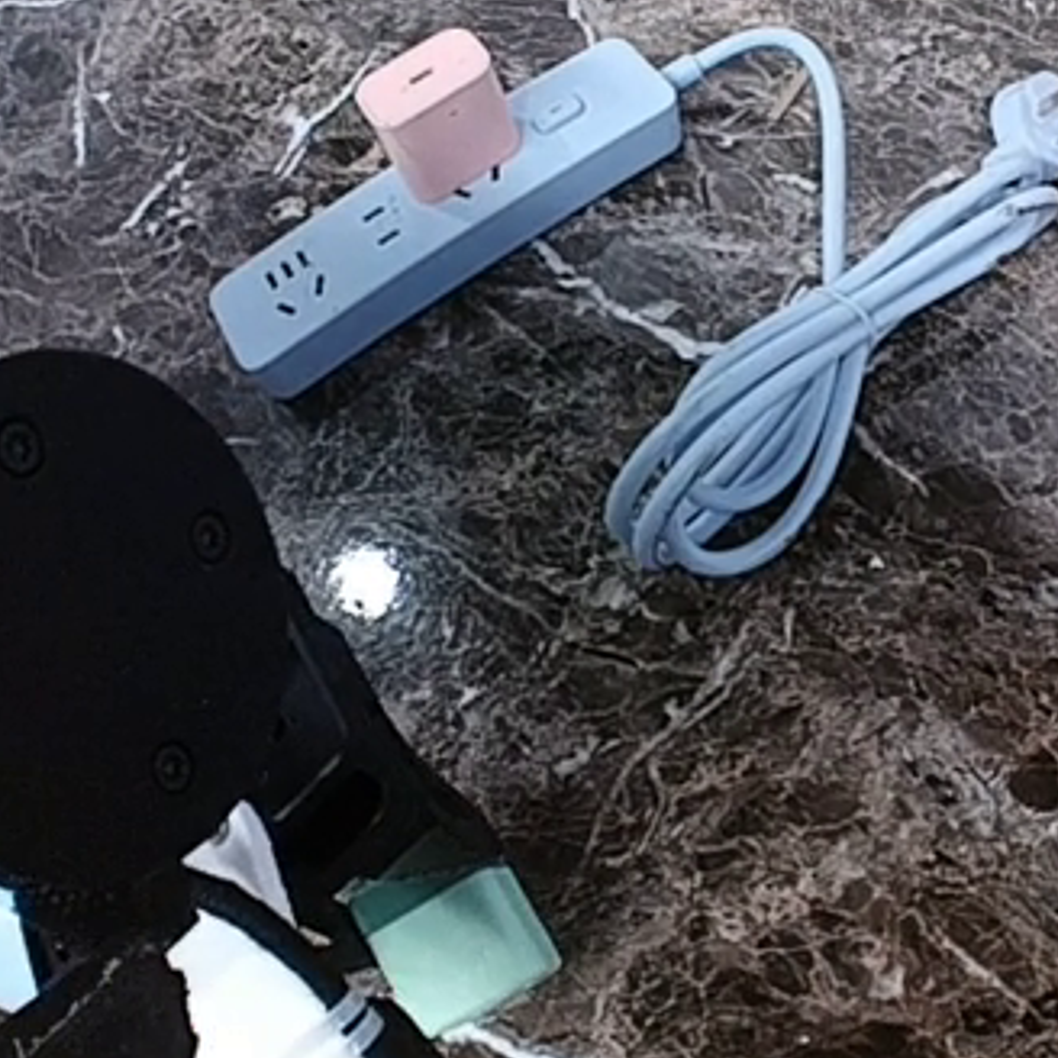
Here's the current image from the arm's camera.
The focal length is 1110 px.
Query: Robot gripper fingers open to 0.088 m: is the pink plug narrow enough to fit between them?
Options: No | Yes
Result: Yes
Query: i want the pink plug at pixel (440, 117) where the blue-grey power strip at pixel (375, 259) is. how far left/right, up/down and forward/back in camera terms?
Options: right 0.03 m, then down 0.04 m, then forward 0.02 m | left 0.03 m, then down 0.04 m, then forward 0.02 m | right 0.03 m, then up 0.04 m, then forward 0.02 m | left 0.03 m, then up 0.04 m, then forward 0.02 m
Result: left 0.03 m, then down 0.04 m, then forward 0.02 m
